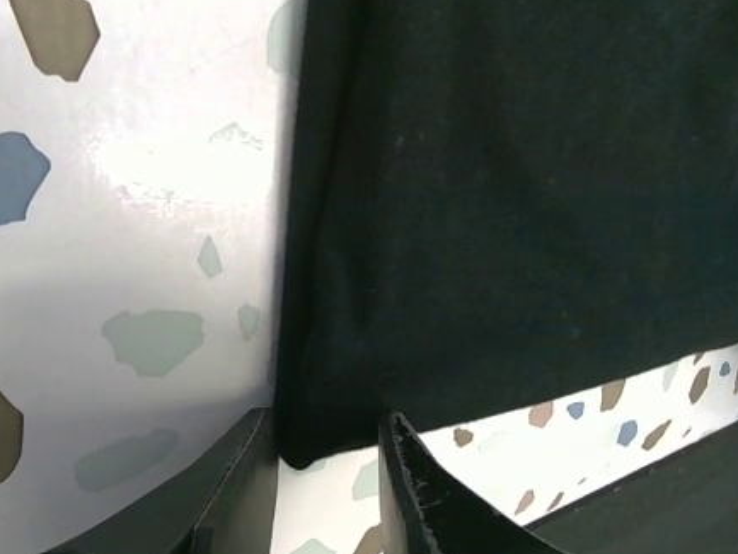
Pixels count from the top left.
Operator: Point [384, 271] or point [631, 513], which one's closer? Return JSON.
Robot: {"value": "point [384, 271]"}
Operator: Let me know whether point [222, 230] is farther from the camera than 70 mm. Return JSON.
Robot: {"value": true}
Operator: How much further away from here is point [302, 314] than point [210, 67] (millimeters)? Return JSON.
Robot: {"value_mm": 28}
